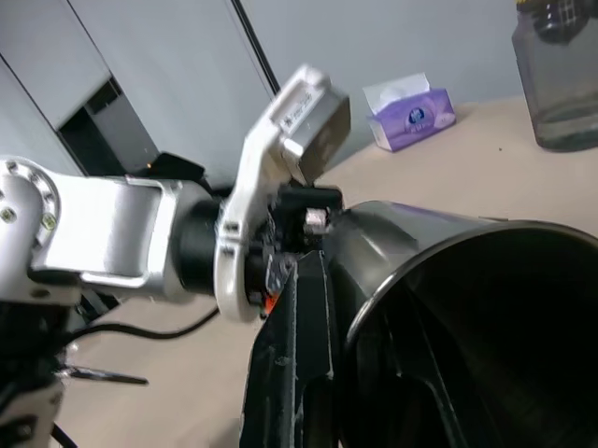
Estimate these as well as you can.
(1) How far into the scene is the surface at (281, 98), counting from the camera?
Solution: About 0.171 metres.
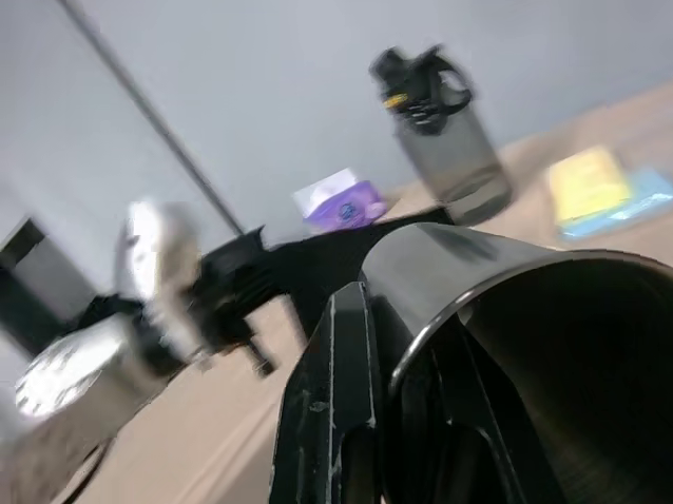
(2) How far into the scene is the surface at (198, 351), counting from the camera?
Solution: About 0.227 metres.
